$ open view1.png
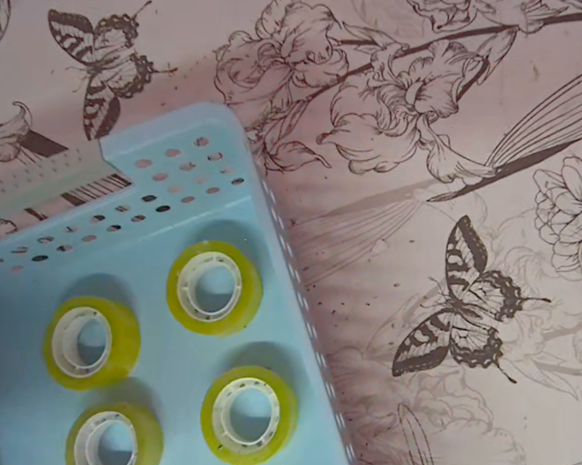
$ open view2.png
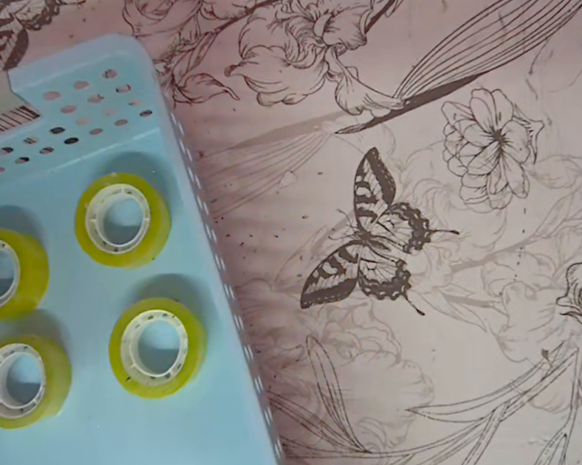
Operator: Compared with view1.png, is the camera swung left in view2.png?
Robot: No
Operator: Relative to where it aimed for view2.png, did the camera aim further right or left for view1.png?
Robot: Left
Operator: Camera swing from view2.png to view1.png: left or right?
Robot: Left
